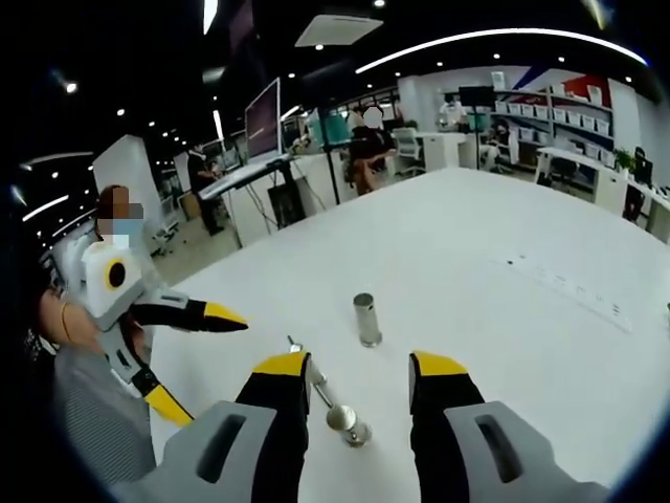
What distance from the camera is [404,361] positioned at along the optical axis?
0.676 feet

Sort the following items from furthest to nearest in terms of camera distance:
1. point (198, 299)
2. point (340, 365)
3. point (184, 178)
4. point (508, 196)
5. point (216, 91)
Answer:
1. point (184, 178)
2. point (216, 91)
3. point (508, 196)
4. point (198, 299)
5. point (340, 365)

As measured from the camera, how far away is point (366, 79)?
13.921 ft

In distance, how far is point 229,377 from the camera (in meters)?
0.212

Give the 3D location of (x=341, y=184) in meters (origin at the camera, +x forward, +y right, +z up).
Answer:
(2.237, -0.078, 0.738)

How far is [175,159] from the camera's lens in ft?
11.157

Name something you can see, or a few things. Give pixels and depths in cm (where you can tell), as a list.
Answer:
- person [365,158]: 208.2 cm
- curved ceiling light [513,30]
- monitor [263,117]: 57.2 cm

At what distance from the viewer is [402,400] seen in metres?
0.169

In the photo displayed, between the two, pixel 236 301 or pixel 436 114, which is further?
pixel 436 114

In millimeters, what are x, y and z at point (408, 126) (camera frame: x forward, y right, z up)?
(3740, 1174, 2554)

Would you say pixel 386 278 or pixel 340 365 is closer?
pixel 340 365

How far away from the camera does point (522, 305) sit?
0.715 feet

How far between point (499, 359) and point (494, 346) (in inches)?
0.74

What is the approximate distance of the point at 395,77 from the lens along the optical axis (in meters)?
4.212

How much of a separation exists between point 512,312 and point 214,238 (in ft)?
11.138

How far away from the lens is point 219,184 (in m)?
0.522

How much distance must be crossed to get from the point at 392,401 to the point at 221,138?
5.482 metres

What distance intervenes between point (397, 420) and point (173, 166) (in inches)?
215.94
